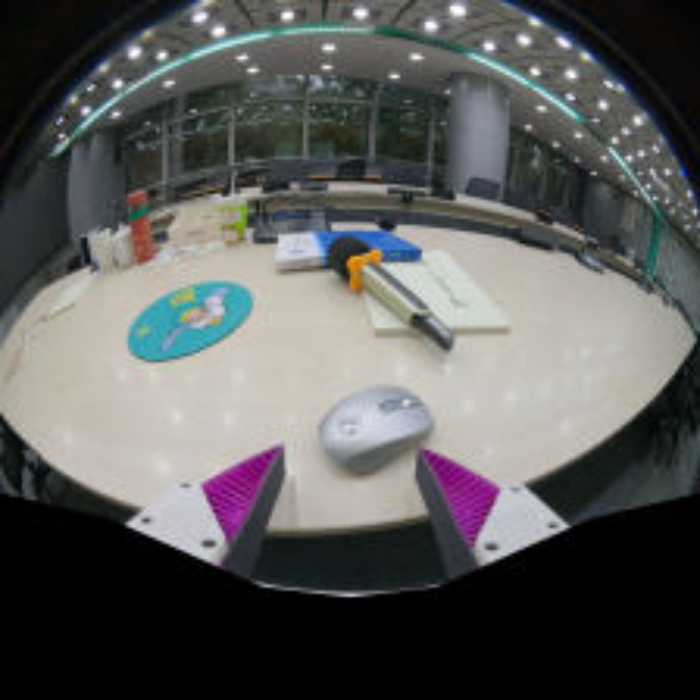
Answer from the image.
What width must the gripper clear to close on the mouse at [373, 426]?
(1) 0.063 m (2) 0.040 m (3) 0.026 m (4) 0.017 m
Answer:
1
